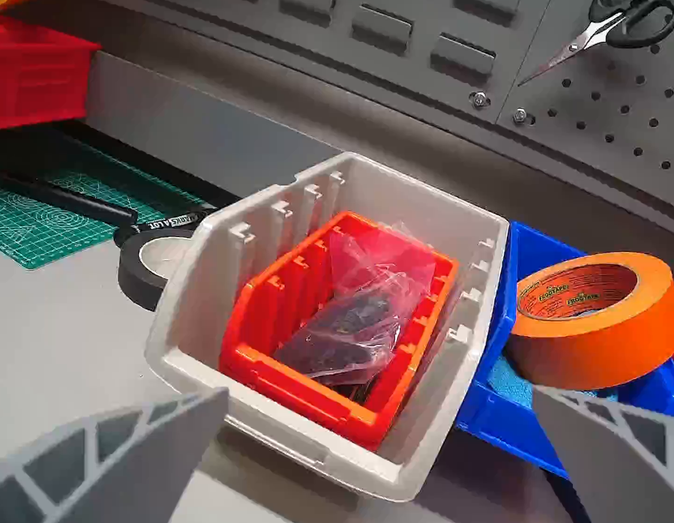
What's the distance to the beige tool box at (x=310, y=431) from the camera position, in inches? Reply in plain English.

In camera coordinates, the beige tool box at (x=310, y=431) has a depth of 8.4 inches.

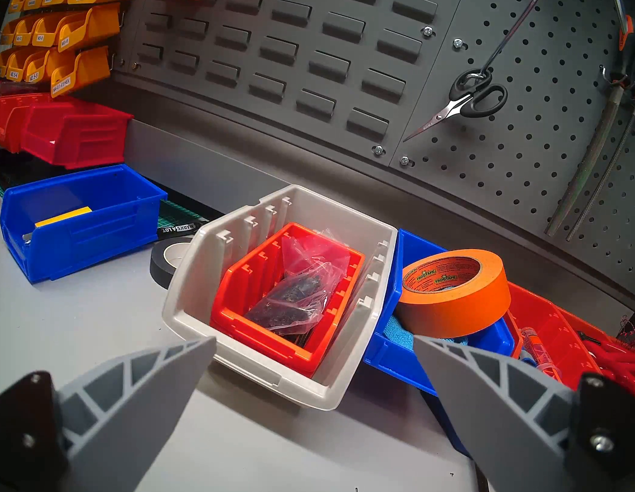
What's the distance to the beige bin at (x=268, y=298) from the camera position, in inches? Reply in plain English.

In camera coordinates, the beige bin at (x=268, y=298) has a depth of 11.3 inches.

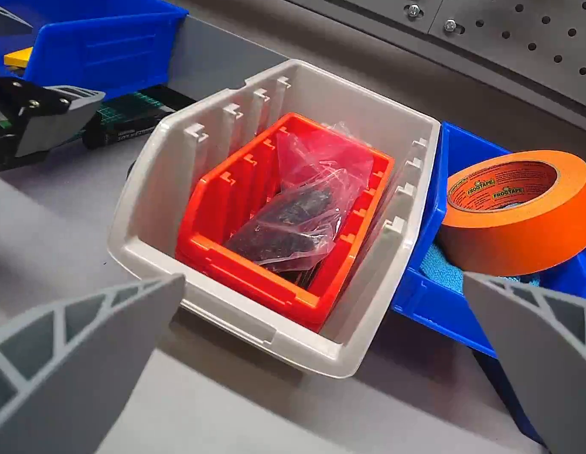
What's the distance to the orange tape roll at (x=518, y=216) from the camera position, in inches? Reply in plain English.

In camera coordinates, the orange tape roll at (x=518, y=216) has a depth of 9.1 inches.

